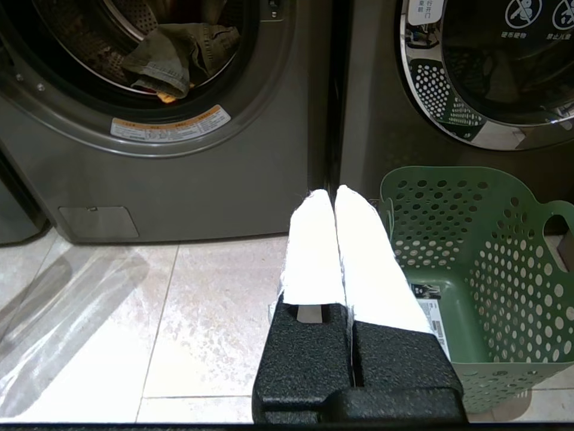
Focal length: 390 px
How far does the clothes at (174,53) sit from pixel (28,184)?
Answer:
17.5 inches.
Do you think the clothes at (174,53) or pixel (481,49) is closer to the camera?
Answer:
Pixel (481,49).
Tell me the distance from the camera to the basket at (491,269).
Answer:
30.2 inches.
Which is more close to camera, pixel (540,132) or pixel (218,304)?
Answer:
Pixel (540,132).
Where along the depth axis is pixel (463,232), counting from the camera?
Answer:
31.8 inches.
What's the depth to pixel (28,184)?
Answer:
34.4 inches.
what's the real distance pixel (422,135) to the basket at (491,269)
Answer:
12.2 inches.
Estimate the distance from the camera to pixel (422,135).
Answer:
29.8 inches.
